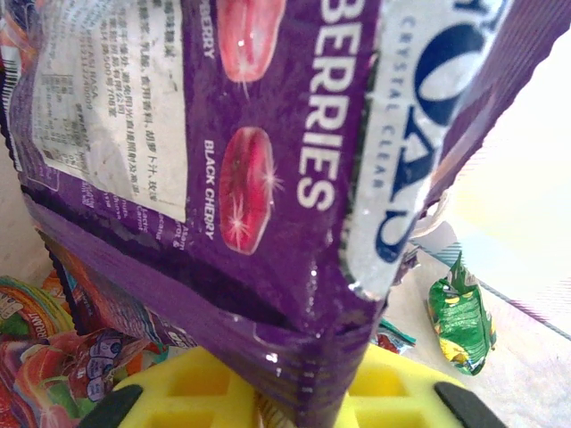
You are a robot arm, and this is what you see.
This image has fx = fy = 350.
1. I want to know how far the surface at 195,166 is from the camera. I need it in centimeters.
5.9 cm
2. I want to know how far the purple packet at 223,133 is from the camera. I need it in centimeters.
5.5 cm
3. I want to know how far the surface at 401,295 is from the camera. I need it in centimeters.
51.4 cm
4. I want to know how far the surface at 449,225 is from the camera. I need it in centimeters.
56.4 cm
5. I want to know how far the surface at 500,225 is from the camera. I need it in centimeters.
53.4 cm
